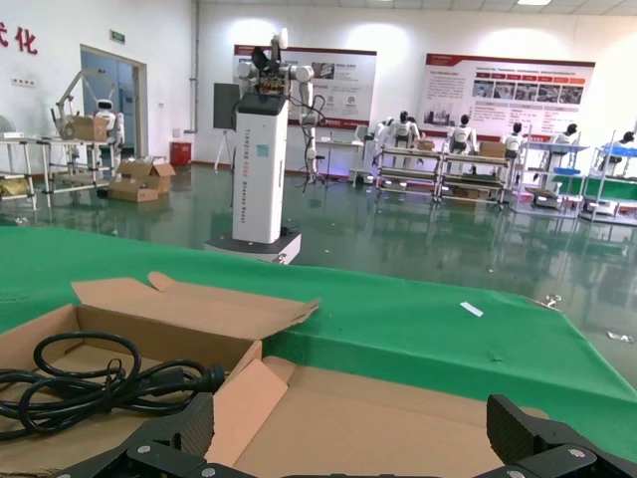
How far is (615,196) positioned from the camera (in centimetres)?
513.7

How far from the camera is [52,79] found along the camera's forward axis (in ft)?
15.68

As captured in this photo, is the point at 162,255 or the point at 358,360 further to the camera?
the point at 162,255

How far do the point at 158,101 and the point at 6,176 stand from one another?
2.96m

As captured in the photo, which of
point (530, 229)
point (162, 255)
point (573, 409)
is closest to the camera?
point (573, 409)

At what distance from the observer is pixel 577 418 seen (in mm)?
427

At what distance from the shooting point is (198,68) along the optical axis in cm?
672.2

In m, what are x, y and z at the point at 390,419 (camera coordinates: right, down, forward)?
(0.072, 0.183, 0.397)

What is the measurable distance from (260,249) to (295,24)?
200.65 inches

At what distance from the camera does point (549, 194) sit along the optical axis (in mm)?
5539

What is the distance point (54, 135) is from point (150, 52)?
6.851ft

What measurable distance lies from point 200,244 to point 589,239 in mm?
4287

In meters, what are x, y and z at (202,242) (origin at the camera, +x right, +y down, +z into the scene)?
(-1.041, 0.010, 3.440)

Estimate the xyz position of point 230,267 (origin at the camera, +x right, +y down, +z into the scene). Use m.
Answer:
(-0.183, 0.053, 0.790)

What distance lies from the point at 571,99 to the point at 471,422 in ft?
22.43

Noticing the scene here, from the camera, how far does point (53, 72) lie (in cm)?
477.9

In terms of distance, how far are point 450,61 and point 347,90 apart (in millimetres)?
1628

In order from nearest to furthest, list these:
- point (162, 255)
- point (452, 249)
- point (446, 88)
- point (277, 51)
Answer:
point (162, 255)
point (277, 51)
point (452, 249)
point (446, 88)

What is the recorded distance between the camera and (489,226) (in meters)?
4.67

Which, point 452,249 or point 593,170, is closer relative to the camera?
point 452,249

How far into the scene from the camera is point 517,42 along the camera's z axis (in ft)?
18.84

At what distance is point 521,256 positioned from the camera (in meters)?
3.67
